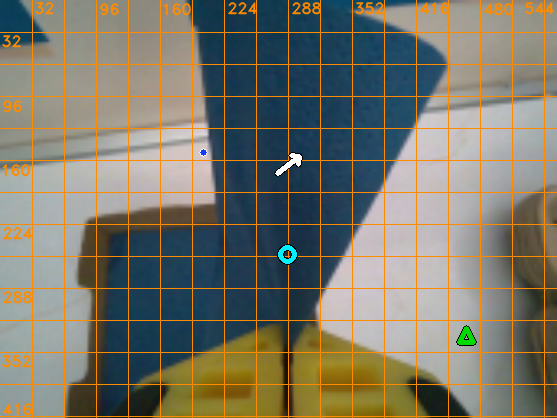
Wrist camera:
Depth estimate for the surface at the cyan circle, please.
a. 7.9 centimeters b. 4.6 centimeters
a.
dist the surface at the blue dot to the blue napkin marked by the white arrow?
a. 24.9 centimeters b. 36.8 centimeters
b.
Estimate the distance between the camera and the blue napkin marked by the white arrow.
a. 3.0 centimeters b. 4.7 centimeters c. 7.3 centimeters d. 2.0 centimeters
c.
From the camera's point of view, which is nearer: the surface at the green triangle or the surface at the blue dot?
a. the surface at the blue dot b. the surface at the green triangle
b.
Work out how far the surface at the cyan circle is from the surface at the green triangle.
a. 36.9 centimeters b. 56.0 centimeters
a.
